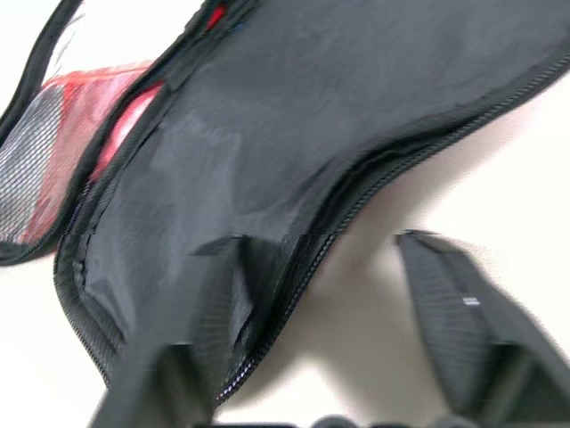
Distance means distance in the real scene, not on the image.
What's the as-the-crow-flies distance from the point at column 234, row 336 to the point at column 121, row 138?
Just about 12.0 cm.

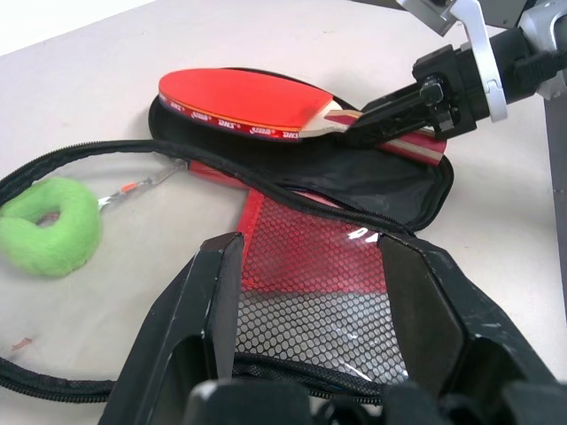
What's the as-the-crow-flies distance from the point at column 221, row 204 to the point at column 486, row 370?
Just about 20.0 cm.

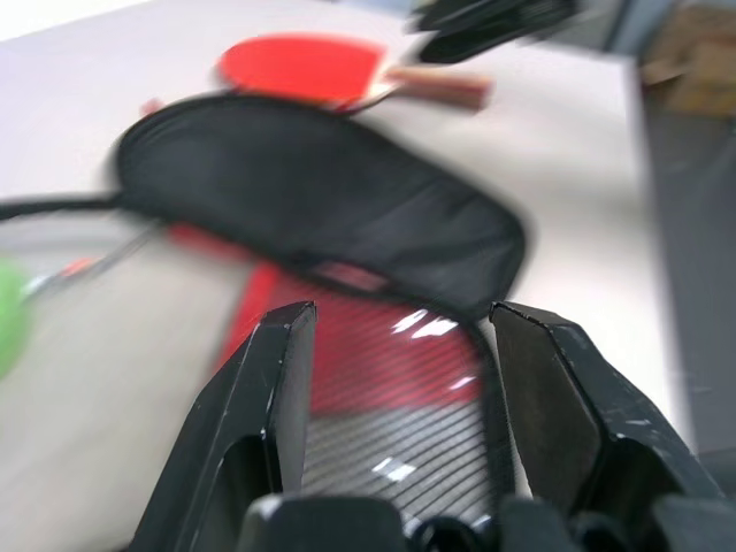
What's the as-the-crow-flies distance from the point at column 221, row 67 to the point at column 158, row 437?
Just about 35.4 cm.

